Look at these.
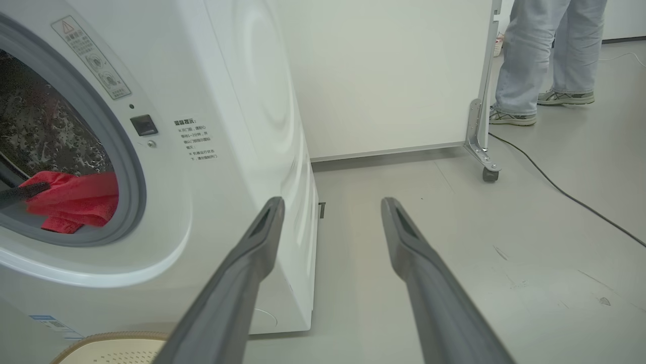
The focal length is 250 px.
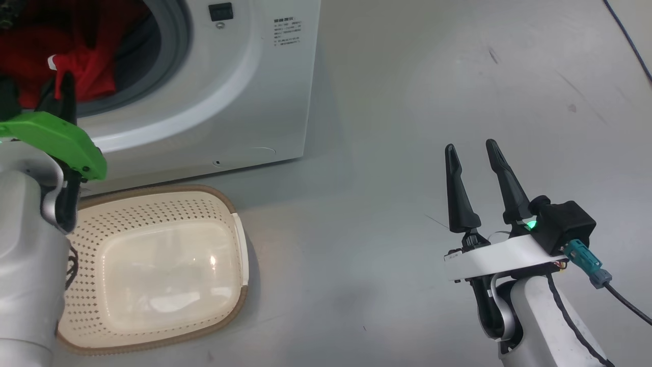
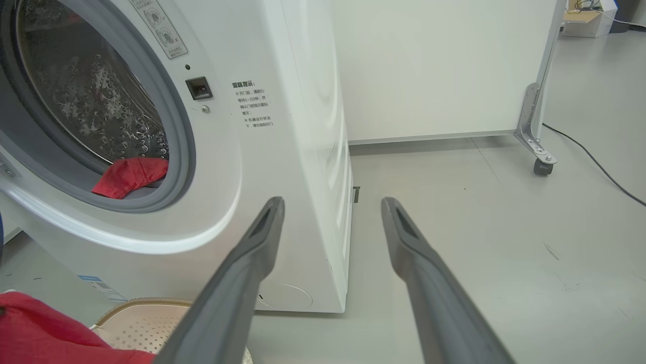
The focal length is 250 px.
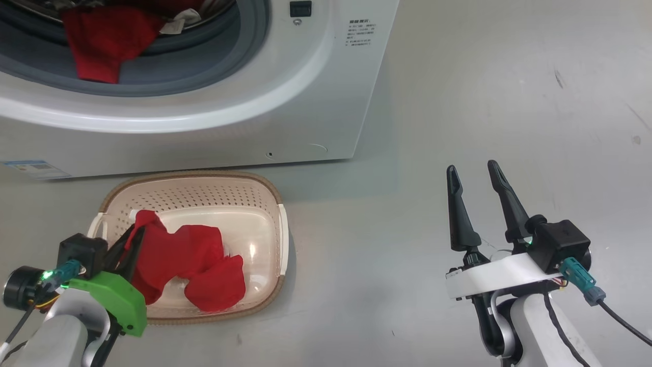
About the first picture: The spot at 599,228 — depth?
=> 58.5 centimetres.
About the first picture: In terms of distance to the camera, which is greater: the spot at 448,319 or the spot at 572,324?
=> The spot at 572,324.
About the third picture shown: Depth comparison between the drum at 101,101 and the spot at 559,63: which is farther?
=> The spot at 559,63.
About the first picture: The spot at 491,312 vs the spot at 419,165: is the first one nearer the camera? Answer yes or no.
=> Yes.
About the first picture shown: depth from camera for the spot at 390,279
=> 56.8 centimetres.
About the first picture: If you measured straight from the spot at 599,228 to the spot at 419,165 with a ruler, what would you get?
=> 50.8 centimetres.
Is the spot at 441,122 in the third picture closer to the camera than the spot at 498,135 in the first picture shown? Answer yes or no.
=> Yes.
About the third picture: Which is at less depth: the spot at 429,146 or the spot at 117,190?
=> The spot at 117,190.
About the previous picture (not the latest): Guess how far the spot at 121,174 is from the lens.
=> 40.8 centimetres.
